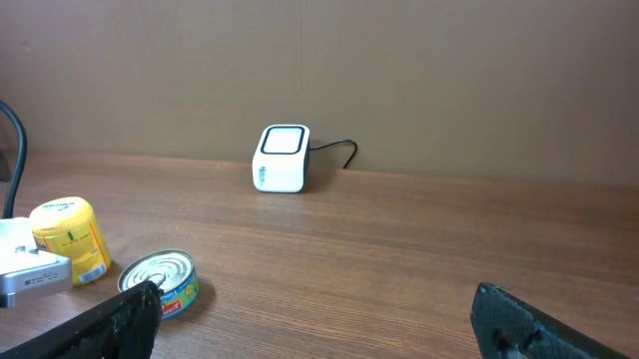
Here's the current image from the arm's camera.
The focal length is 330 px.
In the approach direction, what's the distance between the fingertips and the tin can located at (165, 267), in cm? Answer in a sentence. Ignoring sideways offset, the tin can located at (165, 267) is ahead of the fingertips along the tool axis by 20.2 cm.
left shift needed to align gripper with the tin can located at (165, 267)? yep
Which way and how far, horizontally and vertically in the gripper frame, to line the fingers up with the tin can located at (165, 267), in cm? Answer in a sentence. In the gripper's frame, pointing the fingers straight at the tin can located at (165, 267) calls for a shift of 16.4 cm to the left and 16.0 cm down.
